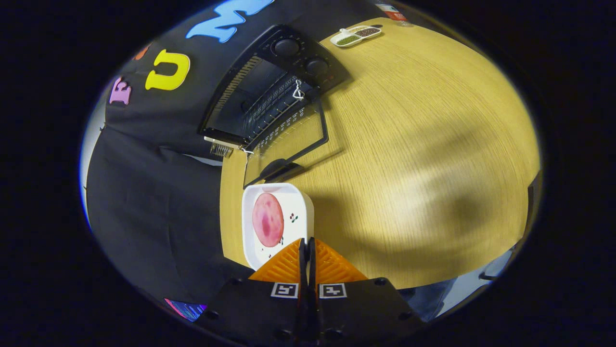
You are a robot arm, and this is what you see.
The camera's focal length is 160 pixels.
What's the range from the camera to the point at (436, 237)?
11.9 cm

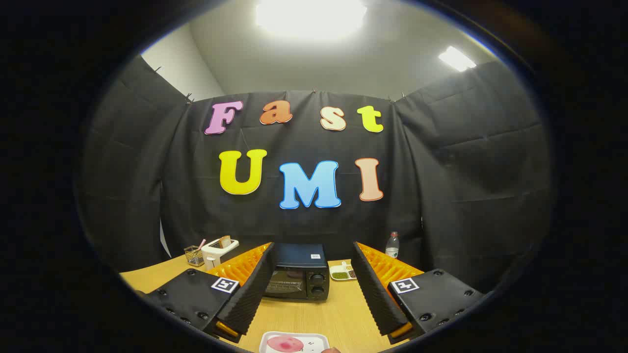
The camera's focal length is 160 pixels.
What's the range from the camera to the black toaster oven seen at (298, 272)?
37.5 cm

